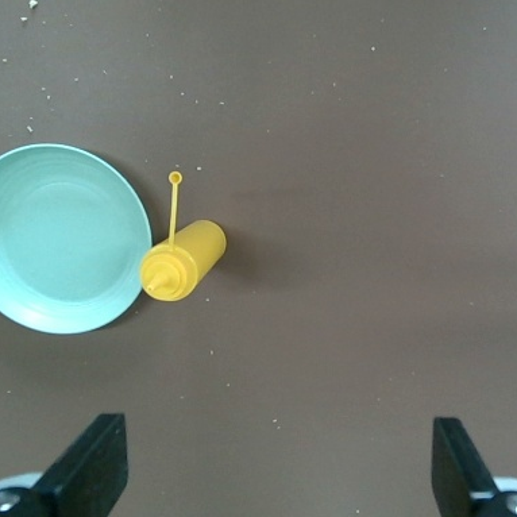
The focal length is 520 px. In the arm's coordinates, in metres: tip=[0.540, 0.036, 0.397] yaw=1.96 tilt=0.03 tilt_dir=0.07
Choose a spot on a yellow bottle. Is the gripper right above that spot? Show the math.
Yellow bottle: at (178, 262)
Where the gripper would land: (308, 241)
Gap right in the picture ≈ -0.099 m
Gap up in the picture ≈ 0.007 m, after correcting for the viewing angle (in raw pixels, the point is below the landing spot)
Picture right, in the arm's axes = (cos(yaw), sin(yaw)) = (cos(1.96), sin(1.96)) = (-0.379, 0.925)
Picture up, in the arm's axes = (-sin(yaw), cos(yaw)) = (-0.925, -0.379)
Move = gap right × picture right + gap up × picture up = -0.099 × (-0.379, 0.925) + 0.007 × (-0.925, -0.379) = (0.031, -0.094) m
New position = tip + move = (0.540, 0.036) + (0.031, -0.094) = (0.571, -0.058) m
Length of the move = √(0.031² + (-0.094)²) = 0.099 m
Lined up (within 0.02 m)? 0.099 ≥ 0.02, so no
